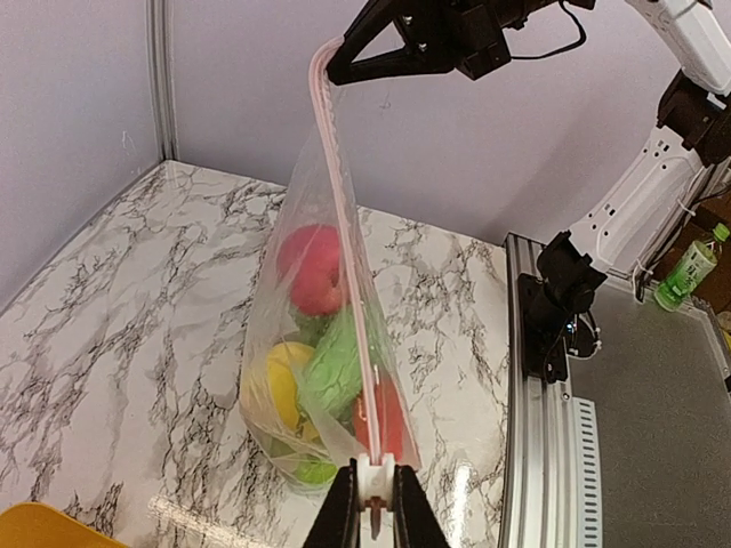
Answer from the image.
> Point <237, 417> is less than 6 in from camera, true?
No
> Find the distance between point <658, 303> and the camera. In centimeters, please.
64.1 cm
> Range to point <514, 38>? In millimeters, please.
464 mm
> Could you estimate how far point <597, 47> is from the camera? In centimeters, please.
44.0 cm
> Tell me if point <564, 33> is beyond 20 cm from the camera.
Yes
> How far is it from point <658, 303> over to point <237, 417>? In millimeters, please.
783 mm
